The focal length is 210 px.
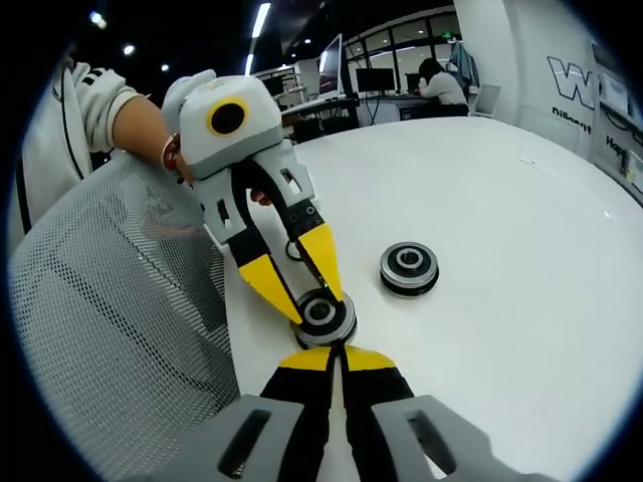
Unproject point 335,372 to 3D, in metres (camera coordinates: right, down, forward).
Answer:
(0.003, 0.078, 0.117)

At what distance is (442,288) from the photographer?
142 mm

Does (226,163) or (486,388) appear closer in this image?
(486,388)

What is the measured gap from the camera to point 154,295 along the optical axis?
0.134m

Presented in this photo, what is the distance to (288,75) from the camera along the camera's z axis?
11.732 feet

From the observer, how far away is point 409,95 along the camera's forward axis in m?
1.780

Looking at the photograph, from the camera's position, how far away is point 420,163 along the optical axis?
319mm

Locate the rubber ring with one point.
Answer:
(349, 319)

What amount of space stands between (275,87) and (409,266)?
155.80 inches

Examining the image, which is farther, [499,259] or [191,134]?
[499,259]

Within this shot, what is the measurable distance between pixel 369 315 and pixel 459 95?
230.3 centimetres

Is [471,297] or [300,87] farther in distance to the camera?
[300,87]

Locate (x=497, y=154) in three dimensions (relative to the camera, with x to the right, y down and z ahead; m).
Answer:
(0.369, -0.205, 0.326)

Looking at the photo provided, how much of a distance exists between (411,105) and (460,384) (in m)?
2.227

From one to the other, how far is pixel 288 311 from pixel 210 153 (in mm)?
118

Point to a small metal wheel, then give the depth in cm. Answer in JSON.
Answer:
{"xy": [324, 312], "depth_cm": 12.7}

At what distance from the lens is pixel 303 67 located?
3.453m

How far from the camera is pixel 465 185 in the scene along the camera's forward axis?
0.798 ft

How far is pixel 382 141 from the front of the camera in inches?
17.77
